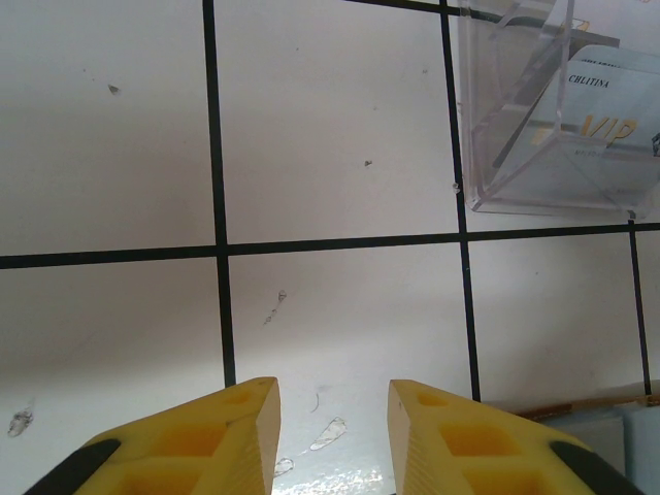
Operator: What is the depth value of pixel [372, 211]?
Robot: 6.4 inches or so.
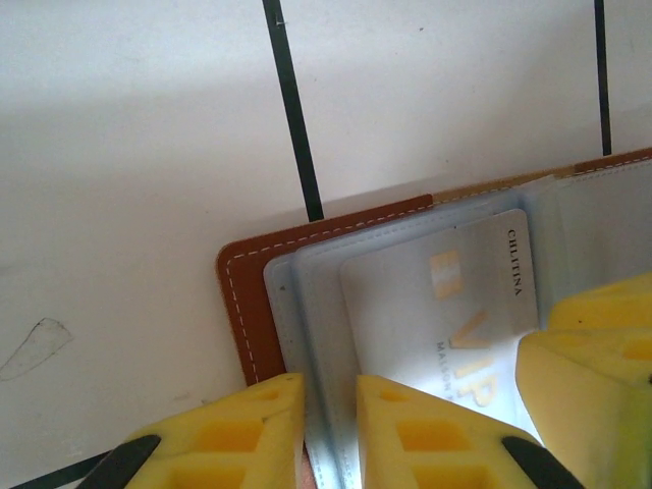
Operator: What is the depth value of pixel [631, 119]?
Robot: 5.1 inches or so.
